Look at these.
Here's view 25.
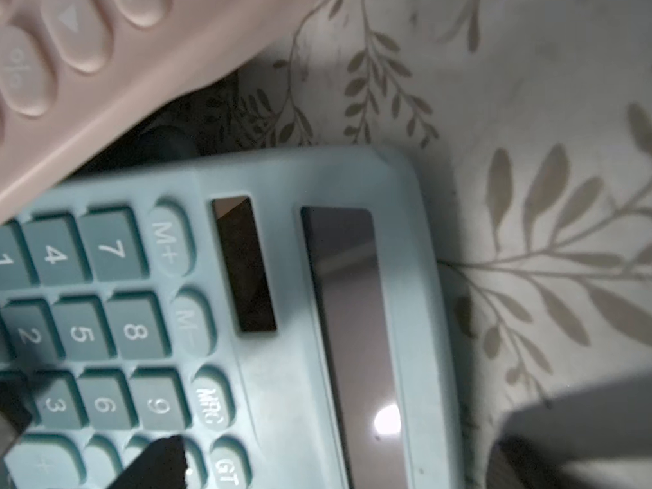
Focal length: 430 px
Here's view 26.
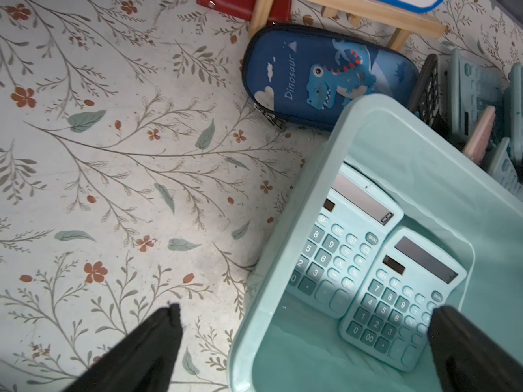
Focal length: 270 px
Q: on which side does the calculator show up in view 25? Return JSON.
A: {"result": "left"}
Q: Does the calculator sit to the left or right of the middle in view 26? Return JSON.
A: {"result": "right"}
